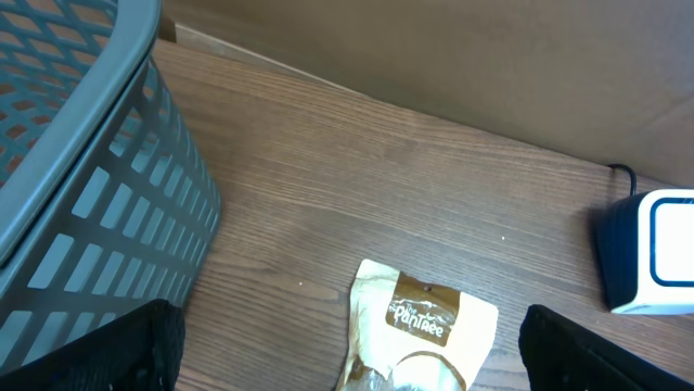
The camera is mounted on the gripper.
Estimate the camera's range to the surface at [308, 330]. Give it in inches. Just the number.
14.8
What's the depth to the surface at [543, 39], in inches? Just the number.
13.3
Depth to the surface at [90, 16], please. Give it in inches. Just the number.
10.2
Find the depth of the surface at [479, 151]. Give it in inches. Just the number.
17.9
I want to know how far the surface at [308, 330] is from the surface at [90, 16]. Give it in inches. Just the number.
13.2
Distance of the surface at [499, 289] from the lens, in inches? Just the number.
15.5
